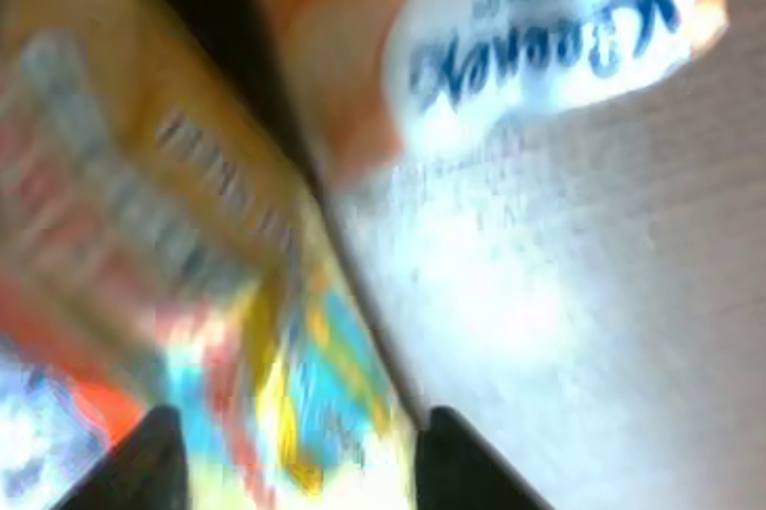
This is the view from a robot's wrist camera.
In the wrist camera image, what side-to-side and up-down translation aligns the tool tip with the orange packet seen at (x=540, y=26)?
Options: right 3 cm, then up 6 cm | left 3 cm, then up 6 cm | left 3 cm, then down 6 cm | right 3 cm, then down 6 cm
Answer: right 3 cm, then up 6 cm
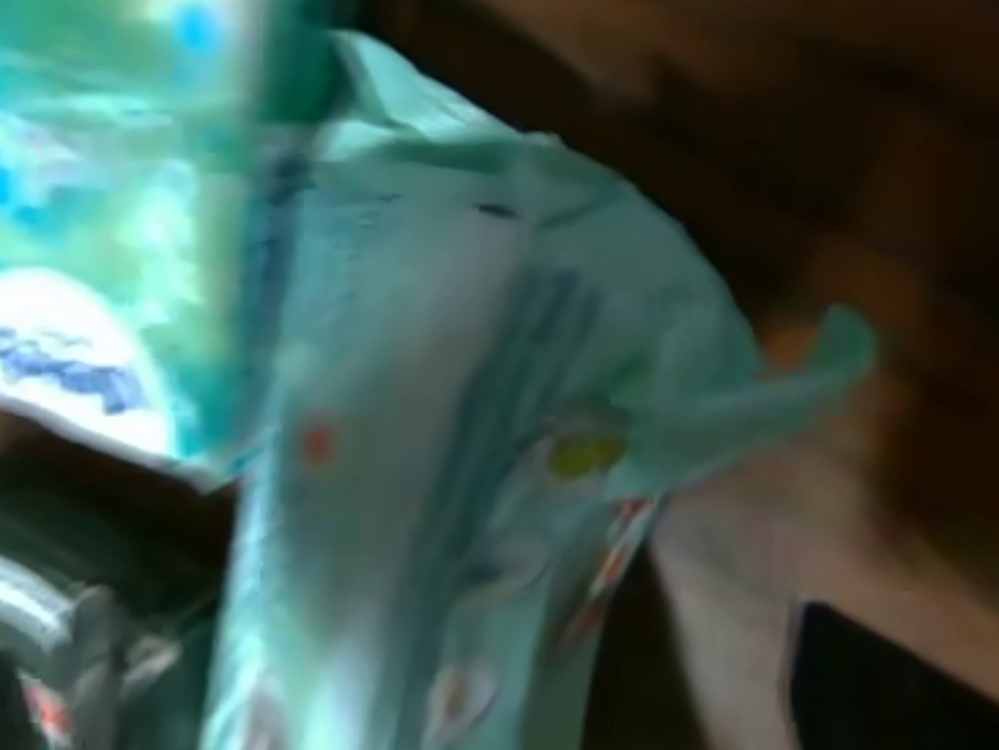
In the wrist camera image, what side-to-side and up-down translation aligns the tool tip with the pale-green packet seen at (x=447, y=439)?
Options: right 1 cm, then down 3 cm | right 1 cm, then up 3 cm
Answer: right 1 cm, then up 3 cm
